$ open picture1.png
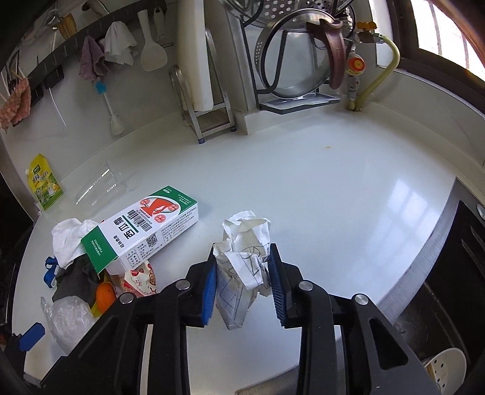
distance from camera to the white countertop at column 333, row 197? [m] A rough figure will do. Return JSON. {"value_m": 0.19}
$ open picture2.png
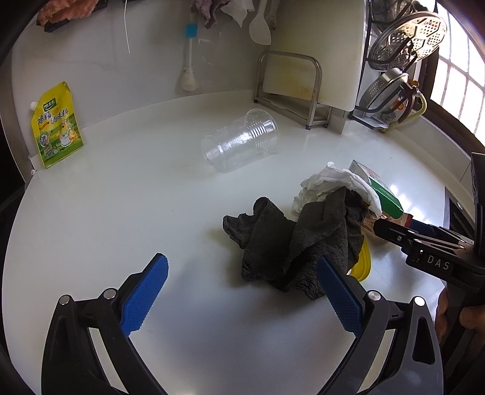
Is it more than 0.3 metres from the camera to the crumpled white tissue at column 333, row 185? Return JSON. {"value": false}
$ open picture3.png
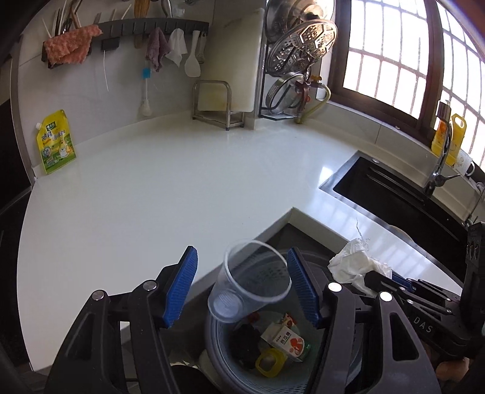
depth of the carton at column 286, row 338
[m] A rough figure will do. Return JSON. {"value_m": 0.33}
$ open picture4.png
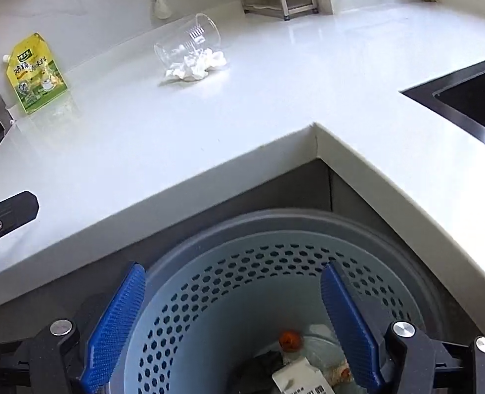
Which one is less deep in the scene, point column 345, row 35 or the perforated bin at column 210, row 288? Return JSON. {"value": "perforated bin at column 210, row 288"}
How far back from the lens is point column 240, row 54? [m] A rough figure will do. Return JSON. {"value_m": 0.42}
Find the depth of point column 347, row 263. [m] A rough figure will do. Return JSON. {"value_m": 0.27}
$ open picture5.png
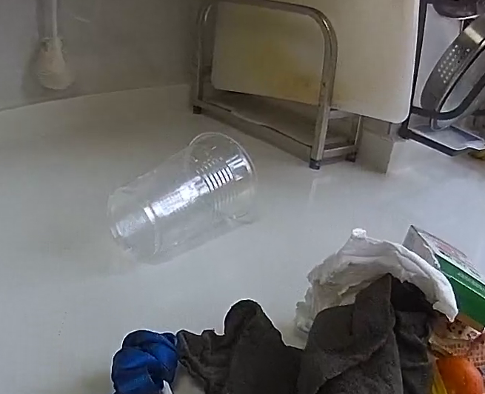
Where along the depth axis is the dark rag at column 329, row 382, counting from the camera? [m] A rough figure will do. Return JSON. {"value_m": 0.18}
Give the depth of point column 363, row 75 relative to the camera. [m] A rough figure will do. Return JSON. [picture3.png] {"value_m": 0.64}
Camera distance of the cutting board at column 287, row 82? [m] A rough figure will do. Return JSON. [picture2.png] {"value_m": 0.38}
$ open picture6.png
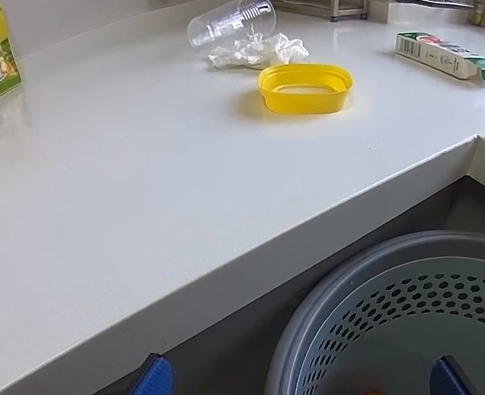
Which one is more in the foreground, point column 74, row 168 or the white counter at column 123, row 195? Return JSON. {"value": "white counter at column 123, row 195"}
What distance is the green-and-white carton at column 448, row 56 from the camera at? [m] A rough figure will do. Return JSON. {"value_m": 0.33}
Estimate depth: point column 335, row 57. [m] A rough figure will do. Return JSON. {"value_m": 0.38}
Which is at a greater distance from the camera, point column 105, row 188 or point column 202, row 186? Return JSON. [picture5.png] {"value": "point column 105, row 188"}
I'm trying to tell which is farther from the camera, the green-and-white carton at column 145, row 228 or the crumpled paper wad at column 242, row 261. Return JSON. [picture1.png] {"value": "green-and-white carton"}
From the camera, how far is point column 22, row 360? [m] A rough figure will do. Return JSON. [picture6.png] {"value_m": 0.13}
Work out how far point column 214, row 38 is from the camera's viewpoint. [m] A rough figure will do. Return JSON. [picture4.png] {"value_m": 0.45}
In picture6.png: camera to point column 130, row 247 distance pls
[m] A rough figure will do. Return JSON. {"value_m": 0.17}
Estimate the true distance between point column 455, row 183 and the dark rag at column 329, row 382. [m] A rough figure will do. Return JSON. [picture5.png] {"value_m": 0.46}
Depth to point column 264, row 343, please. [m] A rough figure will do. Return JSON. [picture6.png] {"value_m": 0.23}
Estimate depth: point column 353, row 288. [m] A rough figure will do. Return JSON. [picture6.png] {"value_m": 0.23}
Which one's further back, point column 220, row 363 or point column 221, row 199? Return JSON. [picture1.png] {"value": "point column 221, row 199"}
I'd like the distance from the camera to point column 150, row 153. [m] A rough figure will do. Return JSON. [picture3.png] {"value_m": 0.43}
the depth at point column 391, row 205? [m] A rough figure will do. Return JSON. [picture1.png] {"value_m": 0.17}
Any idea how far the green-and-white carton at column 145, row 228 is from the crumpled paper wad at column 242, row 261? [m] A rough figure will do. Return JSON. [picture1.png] {"value_m": 0.11}
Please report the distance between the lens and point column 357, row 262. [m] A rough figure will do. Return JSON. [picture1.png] {"value_m": 0.14}
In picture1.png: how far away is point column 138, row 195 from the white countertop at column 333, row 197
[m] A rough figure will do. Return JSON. {"value_m": 0.28}
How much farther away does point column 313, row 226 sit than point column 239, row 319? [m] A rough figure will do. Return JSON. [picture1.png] {"value_m": 0.08}
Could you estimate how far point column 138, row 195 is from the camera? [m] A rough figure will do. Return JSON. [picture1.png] {"value_m": 0.27}
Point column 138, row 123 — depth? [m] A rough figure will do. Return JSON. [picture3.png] {"value_m": 0.55}
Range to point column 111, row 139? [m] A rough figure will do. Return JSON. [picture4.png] {"value_m": 0.32}
